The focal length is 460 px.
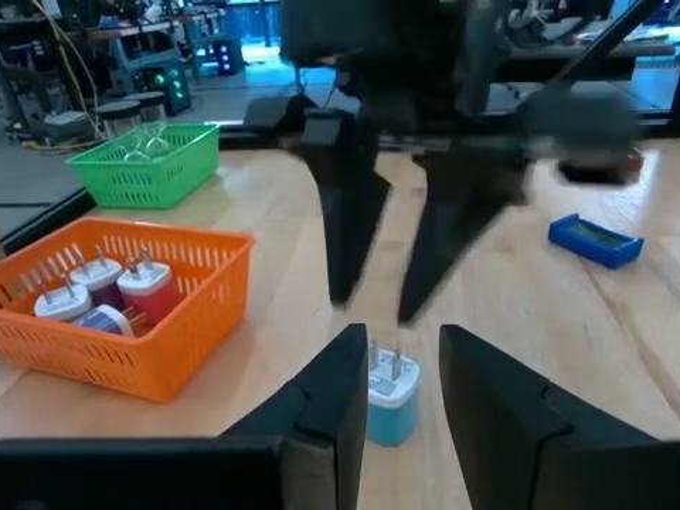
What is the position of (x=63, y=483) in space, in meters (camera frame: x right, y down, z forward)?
(-0.022, 0.018, 0.037)

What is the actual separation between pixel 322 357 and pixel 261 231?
1.178ft

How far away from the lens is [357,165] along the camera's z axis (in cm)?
21.2

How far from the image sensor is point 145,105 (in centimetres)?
53.7

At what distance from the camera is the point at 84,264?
32.8 centimetres

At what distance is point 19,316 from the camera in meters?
0.251

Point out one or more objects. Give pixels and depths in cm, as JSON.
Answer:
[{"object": "small teal plug adapter", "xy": [387, 394], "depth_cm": 21.2}]

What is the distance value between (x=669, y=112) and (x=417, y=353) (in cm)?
55.8

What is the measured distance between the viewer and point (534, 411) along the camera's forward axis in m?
0.064

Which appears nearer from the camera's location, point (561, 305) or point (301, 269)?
point (561, 305)

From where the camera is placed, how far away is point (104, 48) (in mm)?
3794

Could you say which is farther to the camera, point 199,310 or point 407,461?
point 199,310

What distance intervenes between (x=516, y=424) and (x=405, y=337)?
0.228 meters

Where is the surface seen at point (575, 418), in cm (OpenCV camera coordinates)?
(3.3, 2.3, 6.2)

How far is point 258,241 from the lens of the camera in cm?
42.0

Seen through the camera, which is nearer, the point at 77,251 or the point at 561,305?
the point at 561,305

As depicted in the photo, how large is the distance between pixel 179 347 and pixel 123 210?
0.305 m

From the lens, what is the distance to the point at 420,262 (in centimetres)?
18.7
